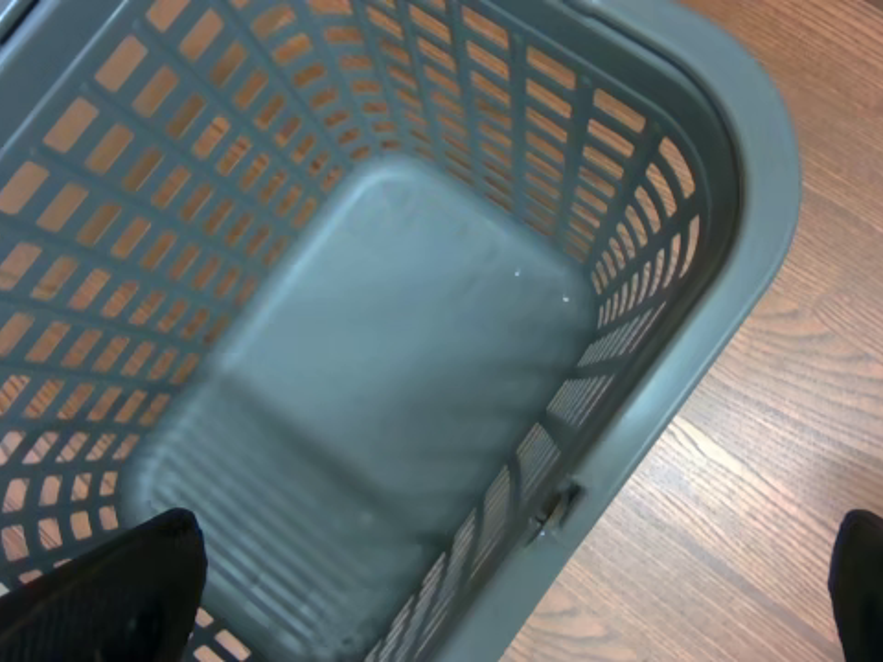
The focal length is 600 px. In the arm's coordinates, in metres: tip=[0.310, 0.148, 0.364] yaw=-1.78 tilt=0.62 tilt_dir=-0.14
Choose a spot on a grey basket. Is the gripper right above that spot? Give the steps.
Grey basket: at (354, 245)
Spot straight below the gripper: (526, 453)
Offset right in the image ≈ -0.137 m
Offset up in the image ≈ 0.160 m
Image right, in the arm's axes = (cos(yaw), sin(yaw)) = (cos(-1.78), sin(-1.78)) = (-0.208, -0.978)
Image up, in the arm's axes = (-sin(yaw), cos(yaw)) = (0.978, -0.208)
Move = offset right × image right + offset up × image up = -0.137 × (-0.208, -0.978) + 0.160 × (0.978, -0.208) = (0.185, 0.101) m
Goal = tip + move = (0.310, 0.148) + (0.185, 0.101) = (0.495, 0.249) m
Distance to move = √(0.185² + 0.101²) = 0.211 m
Lined up (within 0.02 m)? 0.211 ≥ 0.02, so no
